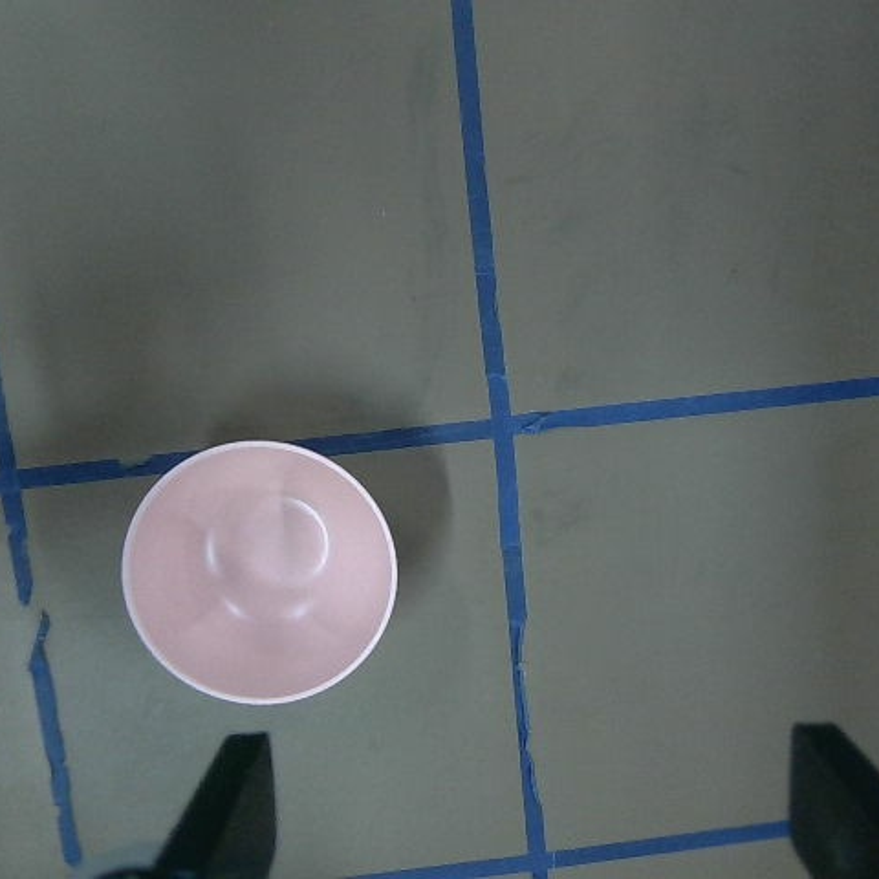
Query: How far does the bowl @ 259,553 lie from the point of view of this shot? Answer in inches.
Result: 16.6 inches.
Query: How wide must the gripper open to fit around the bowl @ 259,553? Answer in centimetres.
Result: 12.0 centimetres.
